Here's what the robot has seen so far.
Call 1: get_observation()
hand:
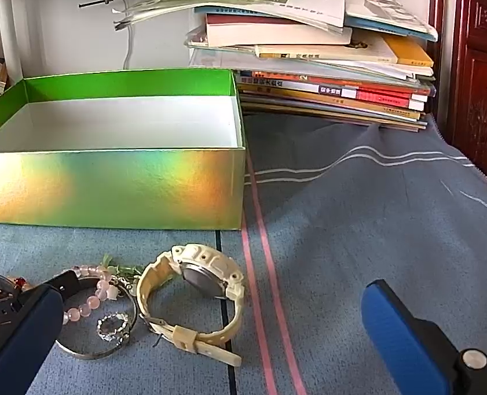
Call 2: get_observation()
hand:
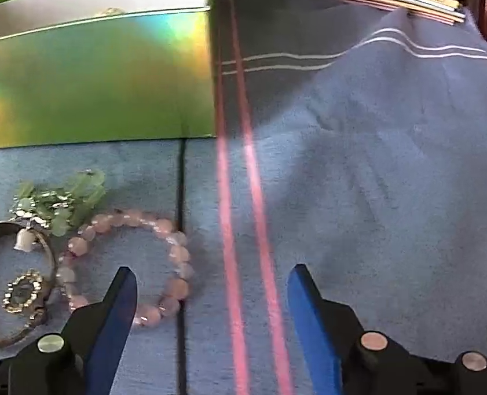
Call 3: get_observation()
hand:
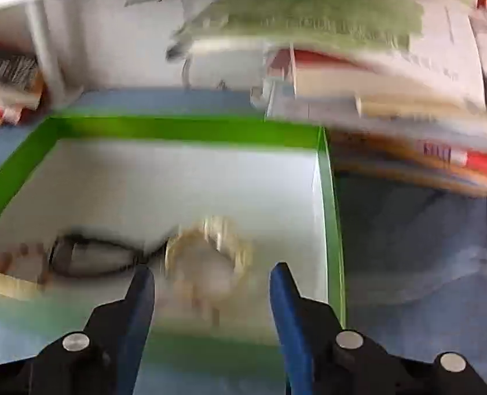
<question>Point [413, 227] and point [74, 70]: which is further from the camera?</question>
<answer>point [74, 70]</answer>
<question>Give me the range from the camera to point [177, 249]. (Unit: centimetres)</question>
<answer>26.5 cm</answer>
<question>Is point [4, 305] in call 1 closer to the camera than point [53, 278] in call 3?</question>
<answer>yes</answer>
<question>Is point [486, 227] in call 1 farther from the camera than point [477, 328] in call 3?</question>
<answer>yes</answer>
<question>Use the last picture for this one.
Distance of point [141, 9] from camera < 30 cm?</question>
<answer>no</answer>
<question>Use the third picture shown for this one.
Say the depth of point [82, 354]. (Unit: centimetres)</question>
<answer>6.8 cm</answer>
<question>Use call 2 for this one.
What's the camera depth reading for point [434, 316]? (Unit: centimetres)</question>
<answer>12.4 cm</answer>
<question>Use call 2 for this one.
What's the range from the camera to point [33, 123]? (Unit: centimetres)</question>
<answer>16.8 cm</answer>
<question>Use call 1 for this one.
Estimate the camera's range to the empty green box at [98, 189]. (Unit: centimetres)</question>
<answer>24.6 cm</answer>
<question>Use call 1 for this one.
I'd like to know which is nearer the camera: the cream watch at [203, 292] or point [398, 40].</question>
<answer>the cream watch at [203, 292]</answer>
